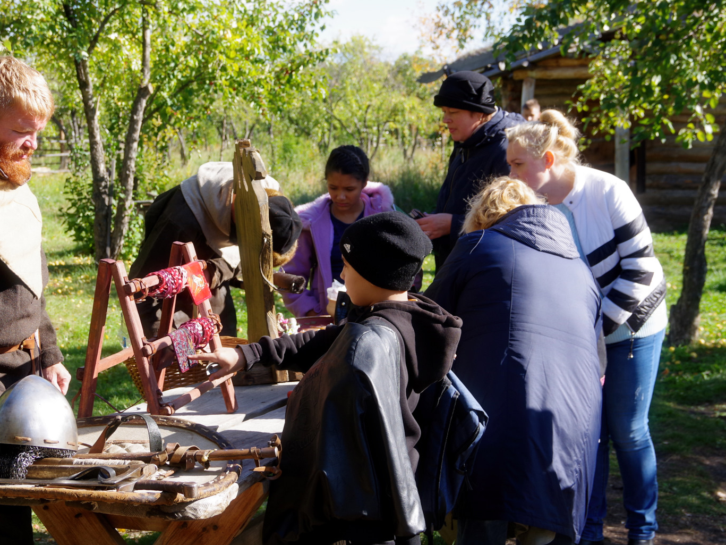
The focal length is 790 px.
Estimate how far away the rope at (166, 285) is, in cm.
299.0
